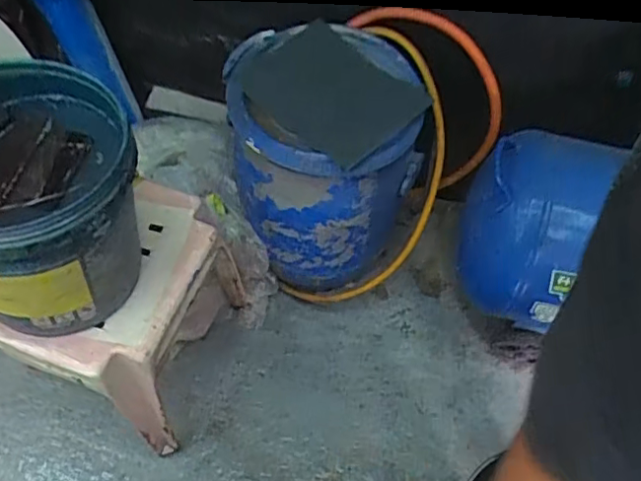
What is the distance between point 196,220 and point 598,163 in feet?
2.576

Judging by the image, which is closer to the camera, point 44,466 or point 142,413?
point 142,413

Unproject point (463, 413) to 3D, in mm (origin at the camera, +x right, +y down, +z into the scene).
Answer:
(333, 402, 1359)

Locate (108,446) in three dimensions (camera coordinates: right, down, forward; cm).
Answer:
(-47.0, 45.7, 130.2)

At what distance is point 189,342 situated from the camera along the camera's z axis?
1406 millimetres

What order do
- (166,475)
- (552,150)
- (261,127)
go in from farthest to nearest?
(166,475), (552,150), (261,127)

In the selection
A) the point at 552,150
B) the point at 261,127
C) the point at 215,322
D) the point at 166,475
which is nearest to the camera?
the point at 261,127

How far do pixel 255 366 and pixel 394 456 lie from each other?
1.273 ft

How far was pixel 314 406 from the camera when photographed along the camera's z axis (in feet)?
4.495

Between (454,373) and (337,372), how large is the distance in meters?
0.280

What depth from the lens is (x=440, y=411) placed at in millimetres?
1362

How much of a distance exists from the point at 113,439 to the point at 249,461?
1.016ft

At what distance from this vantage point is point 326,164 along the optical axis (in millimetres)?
1044

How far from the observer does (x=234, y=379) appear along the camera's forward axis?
1.397m

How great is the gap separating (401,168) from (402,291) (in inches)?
18.91

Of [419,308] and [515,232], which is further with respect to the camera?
[419,308]

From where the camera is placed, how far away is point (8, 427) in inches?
52.28

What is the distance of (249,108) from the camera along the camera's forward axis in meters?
1.090

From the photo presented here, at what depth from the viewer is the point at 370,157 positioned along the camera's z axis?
40.81 inches

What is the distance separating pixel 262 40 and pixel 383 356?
81.7 cm

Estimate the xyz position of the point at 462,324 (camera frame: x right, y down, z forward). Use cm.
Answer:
(36.0, 21.3, 147.8)

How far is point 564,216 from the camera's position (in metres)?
1.104

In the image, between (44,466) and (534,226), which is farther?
(44,466)
